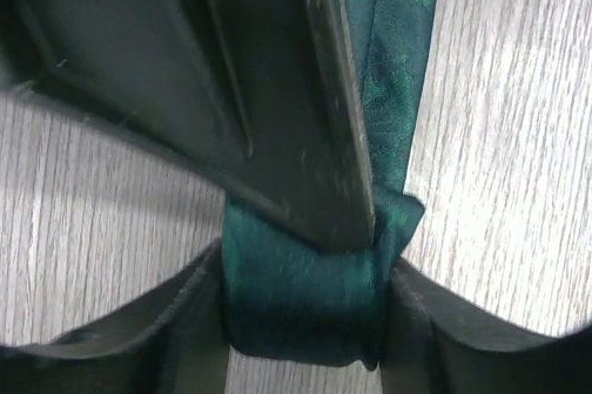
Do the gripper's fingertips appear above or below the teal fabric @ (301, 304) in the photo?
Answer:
Above
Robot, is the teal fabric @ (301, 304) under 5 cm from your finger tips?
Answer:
Yes
